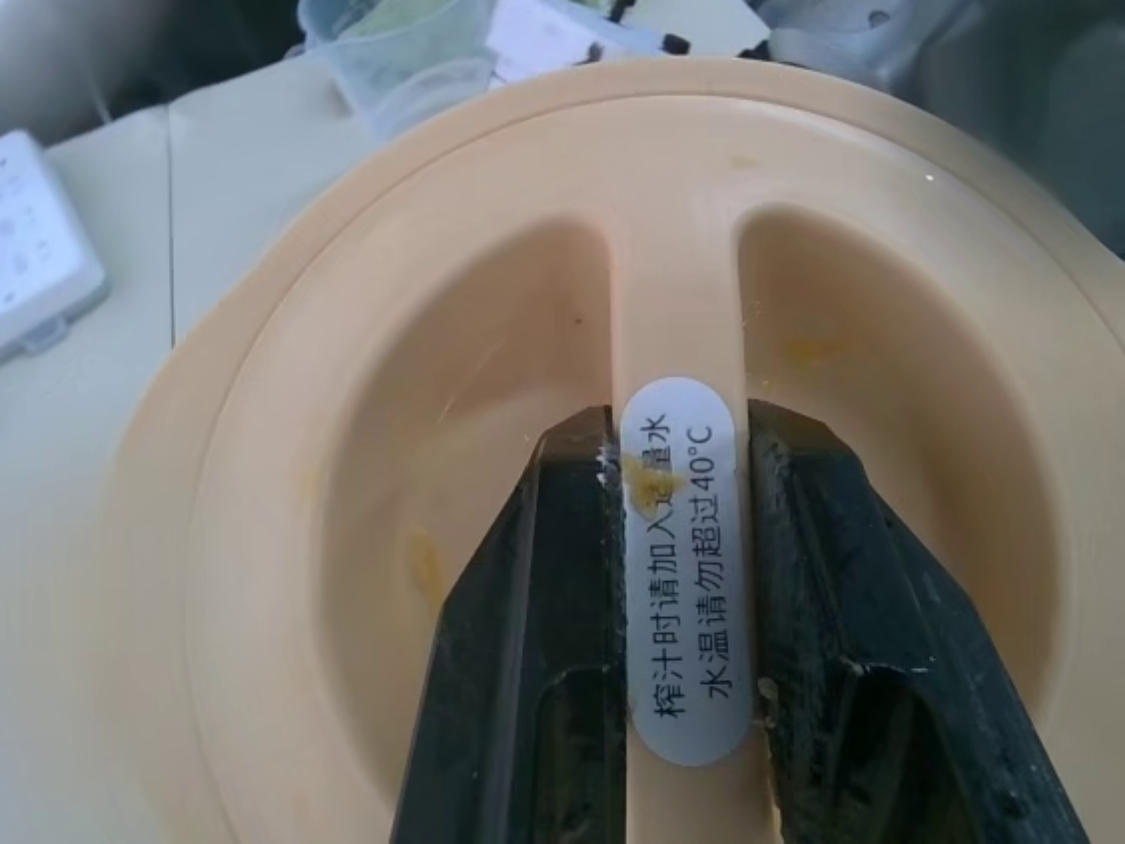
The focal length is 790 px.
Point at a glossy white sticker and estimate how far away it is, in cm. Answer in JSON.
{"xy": [685, 549], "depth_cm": 8.1}
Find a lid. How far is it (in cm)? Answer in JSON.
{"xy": [754, 230], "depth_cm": 10.5}
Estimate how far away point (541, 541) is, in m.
0.070
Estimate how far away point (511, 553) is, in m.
0.072
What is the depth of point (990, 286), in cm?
10.3
